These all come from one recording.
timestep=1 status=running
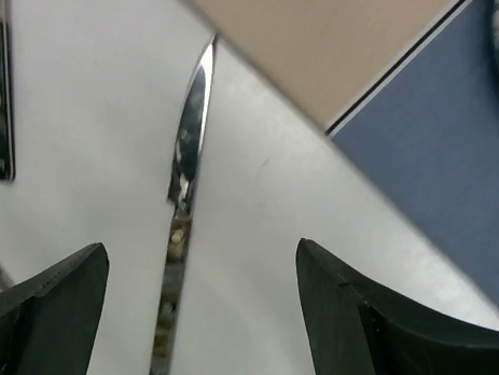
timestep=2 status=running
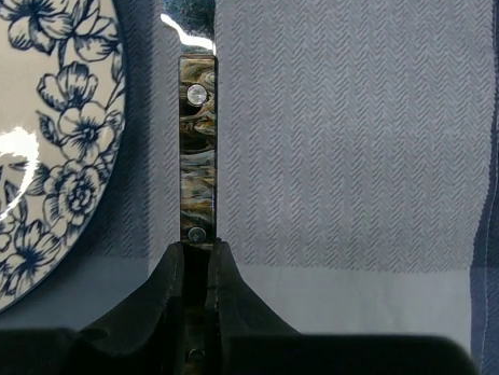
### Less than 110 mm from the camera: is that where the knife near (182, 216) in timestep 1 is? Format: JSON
{"answer": false}

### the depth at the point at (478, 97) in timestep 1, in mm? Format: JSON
{"answer_mm": 250}

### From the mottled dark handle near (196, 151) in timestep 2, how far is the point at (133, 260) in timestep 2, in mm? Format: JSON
{"answer_mm": 79}

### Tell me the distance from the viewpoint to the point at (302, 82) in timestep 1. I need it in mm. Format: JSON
{"answer_mm": 265}

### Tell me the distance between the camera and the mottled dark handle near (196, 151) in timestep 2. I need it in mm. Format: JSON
{"answer_mm": 134}

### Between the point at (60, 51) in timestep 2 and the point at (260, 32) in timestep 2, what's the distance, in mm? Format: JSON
{"answer_mm": 87}

